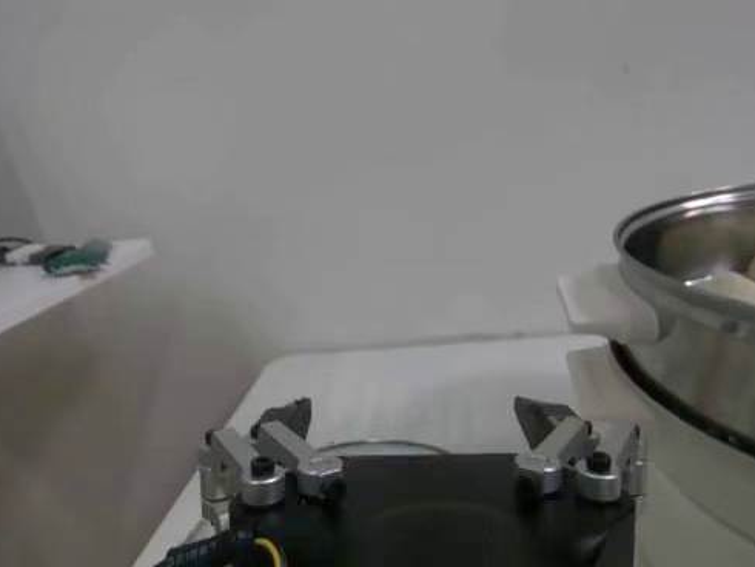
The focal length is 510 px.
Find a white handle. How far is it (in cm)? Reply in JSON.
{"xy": [607, 312], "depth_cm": 28.6}
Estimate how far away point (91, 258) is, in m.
0.50
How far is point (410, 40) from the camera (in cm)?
57.8
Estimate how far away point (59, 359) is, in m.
0.79
